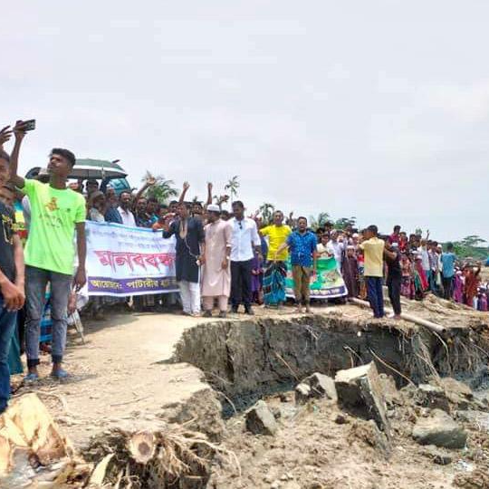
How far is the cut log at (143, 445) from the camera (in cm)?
280.7
